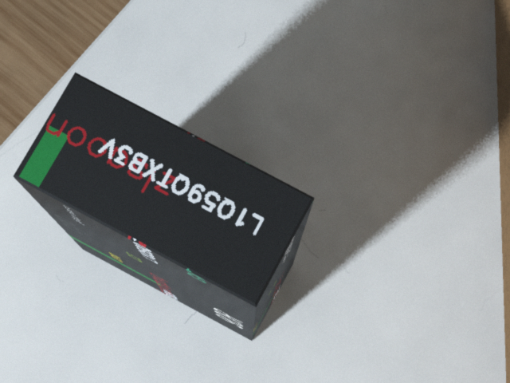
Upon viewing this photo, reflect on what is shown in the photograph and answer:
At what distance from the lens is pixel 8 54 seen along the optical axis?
1387 mm

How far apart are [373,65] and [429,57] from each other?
26 millimetres

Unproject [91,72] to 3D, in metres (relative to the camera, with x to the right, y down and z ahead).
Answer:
(-0.076, -0.055, 0.501)

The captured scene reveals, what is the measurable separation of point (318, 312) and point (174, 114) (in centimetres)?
11.1

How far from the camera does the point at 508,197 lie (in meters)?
0.476

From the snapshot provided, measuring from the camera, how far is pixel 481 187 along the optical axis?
49.2cm

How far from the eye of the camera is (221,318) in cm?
44.4

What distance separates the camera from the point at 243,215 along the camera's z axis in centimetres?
33.5

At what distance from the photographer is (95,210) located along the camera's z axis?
335mm

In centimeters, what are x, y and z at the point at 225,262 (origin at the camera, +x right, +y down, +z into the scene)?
(-0.9, 2.2, 33.2)

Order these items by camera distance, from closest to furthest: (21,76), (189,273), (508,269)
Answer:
(189,273), (508,269), (21,76)

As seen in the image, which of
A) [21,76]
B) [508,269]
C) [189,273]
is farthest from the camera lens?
[21,76]

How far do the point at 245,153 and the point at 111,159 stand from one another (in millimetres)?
161

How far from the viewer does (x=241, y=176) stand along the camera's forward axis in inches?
13.28

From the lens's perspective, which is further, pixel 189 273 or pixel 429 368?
pixel 429 368

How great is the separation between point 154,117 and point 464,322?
0.203 metres

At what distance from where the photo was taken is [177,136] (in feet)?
1.115

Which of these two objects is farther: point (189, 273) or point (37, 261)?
point (37, 261)

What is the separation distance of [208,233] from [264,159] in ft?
0.536

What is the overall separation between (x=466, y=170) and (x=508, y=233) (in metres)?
0.037

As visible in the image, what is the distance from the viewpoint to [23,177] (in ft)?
1.104

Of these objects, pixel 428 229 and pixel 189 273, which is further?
pixel 428 229

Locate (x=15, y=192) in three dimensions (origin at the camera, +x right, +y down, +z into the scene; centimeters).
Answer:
(-10.8, 0.1, 48.9)
